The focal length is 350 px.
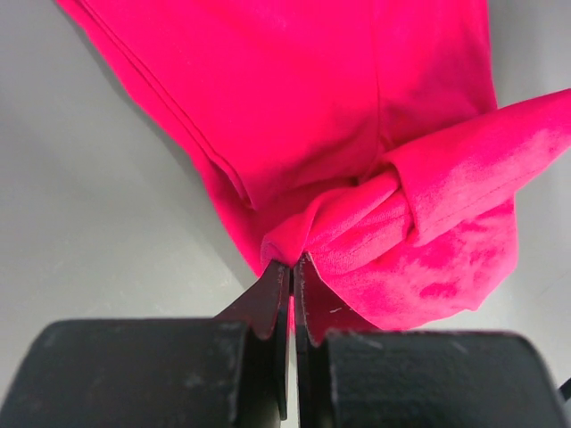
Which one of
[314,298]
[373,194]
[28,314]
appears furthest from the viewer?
[28,314]

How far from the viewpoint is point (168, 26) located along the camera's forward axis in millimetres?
148

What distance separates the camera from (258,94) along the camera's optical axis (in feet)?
0.567

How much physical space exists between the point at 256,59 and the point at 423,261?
14.7 centimetres

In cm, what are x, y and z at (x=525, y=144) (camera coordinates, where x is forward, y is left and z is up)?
(15.2, -10.4, 3.1)

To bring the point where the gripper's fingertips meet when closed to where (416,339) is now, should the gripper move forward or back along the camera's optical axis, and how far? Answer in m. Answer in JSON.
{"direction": "back", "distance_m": 0.116}

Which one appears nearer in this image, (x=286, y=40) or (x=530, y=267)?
(x=286, y=40)

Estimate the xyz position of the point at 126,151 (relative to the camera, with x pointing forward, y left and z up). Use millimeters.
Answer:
(162, 77, 30)

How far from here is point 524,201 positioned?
0.284m

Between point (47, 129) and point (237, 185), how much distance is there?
0.086 meters

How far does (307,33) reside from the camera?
0.168 meters

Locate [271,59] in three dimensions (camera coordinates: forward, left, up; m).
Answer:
(0.169, 0.009, 0.076)

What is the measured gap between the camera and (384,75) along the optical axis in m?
0.194

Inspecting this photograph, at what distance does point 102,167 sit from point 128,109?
3.0 centimetres

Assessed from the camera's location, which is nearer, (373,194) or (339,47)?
(373,194)

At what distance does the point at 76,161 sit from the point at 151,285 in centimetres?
7.3

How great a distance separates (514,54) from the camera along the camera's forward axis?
0.230 meters

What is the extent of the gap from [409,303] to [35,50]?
0.227 metres

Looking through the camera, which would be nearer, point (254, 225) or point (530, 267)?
point (254, 225)

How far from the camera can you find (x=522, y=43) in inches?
9.05

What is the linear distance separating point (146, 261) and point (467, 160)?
164 mm

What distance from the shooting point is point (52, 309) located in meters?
0.173

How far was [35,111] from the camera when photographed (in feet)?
0.475

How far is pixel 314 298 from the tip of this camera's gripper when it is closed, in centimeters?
5.7

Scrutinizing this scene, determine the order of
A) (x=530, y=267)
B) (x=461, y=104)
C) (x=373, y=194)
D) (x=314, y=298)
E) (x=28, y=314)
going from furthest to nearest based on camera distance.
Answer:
1. (x=530, y=267)
2. (x=461, y=104)
3. (x=28, y=314)
4. (x=373, y=194)
5. (x=314, y=298)

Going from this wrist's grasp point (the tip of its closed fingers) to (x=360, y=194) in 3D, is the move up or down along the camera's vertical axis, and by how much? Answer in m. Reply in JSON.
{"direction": "up", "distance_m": 0.027}

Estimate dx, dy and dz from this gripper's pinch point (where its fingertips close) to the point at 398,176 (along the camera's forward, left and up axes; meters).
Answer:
(0.002, -0.046, 0.036)
